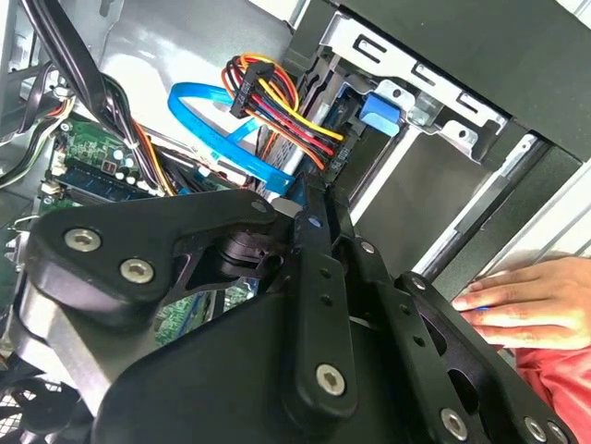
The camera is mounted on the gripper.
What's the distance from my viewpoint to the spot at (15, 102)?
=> 21.3 cm
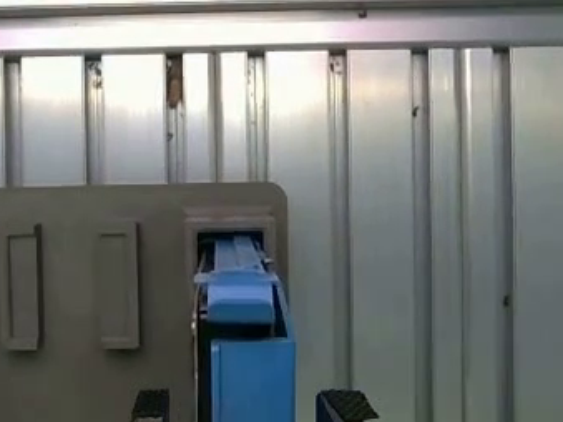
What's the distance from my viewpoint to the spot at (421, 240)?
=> 33.8 cm
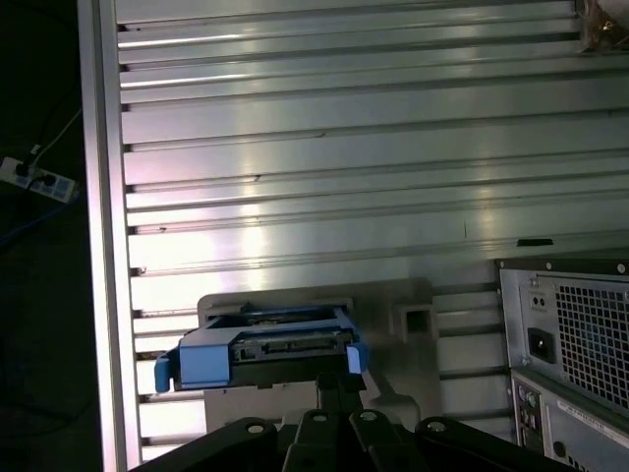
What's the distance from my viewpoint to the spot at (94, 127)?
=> 37.3 cm
